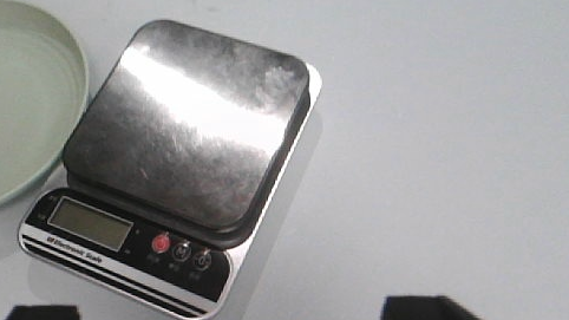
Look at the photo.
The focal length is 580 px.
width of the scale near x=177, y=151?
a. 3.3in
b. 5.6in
b. 5.6in
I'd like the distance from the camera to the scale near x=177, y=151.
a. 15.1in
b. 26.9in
a. 15.1in
